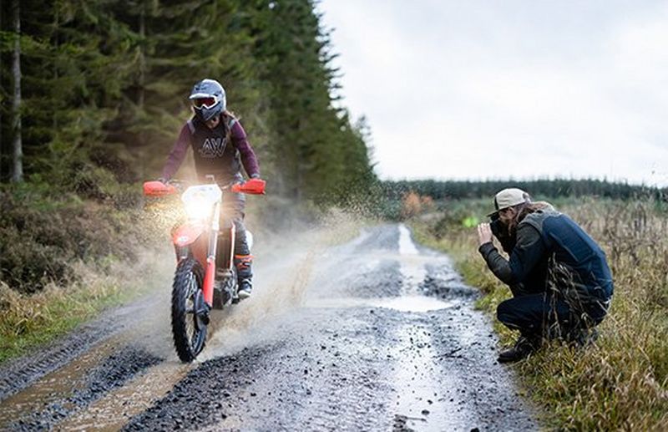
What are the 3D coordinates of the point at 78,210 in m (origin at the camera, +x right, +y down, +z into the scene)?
(-5.16, -0.12, 13.26)

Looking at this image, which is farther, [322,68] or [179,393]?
[322,68]

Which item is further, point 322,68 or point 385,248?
point 322,68

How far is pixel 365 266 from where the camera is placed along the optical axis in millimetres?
15039

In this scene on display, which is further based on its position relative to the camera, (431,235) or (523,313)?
(431,235)

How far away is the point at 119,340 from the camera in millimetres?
6781

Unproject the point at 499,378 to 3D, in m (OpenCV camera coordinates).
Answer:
(1.39, 1.36, 5.51)

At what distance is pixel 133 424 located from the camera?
166 inches

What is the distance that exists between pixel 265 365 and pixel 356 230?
930 inches

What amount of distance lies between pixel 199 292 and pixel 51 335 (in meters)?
2.15

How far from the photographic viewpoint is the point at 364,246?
882 inches

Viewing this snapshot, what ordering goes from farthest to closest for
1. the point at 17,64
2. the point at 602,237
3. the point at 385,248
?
the point at 385,248, the point at 17,64, the point at 602,237

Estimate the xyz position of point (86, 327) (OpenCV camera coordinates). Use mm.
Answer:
(-2818, 1274, 7488)

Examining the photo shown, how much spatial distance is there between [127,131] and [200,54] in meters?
3.78

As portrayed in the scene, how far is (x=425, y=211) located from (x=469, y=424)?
85.0ft

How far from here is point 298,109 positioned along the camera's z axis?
37.0m

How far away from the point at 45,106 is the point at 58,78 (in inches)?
27.7

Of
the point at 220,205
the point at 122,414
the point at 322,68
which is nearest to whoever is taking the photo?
the point at 122,414

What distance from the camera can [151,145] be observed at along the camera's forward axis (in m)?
19.6

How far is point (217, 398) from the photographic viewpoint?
15.5 ft

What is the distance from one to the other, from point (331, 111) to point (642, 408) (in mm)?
40766

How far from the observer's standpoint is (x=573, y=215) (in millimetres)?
12570

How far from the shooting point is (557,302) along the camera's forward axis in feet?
18.3
